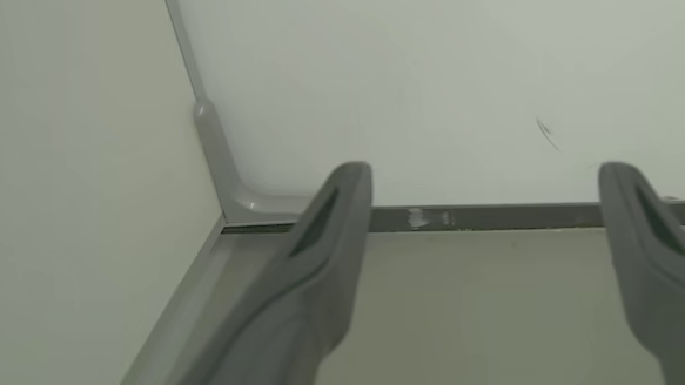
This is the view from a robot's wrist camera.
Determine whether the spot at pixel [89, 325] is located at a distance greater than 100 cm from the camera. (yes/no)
no

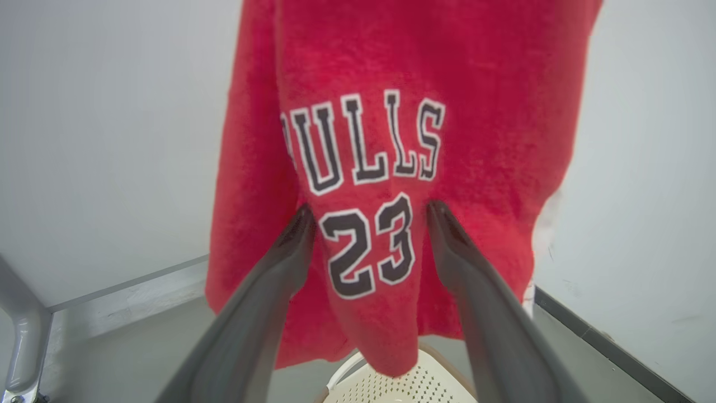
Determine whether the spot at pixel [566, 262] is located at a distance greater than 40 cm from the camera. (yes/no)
yes

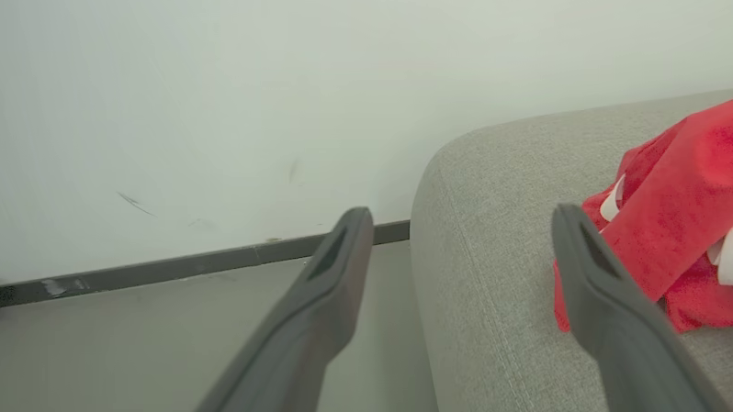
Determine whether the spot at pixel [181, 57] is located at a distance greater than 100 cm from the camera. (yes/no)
no

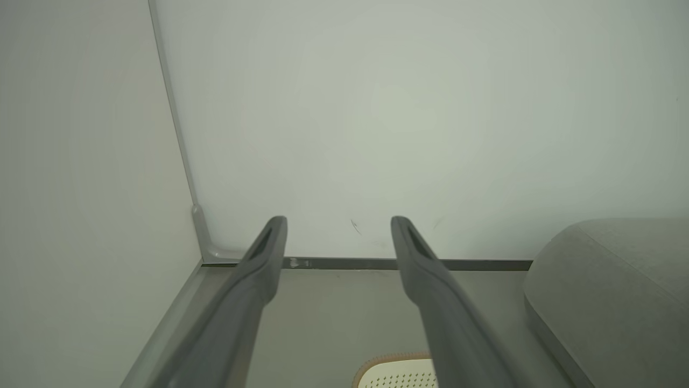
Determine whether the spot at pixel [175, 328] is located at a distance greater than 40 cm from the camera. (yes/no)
yes

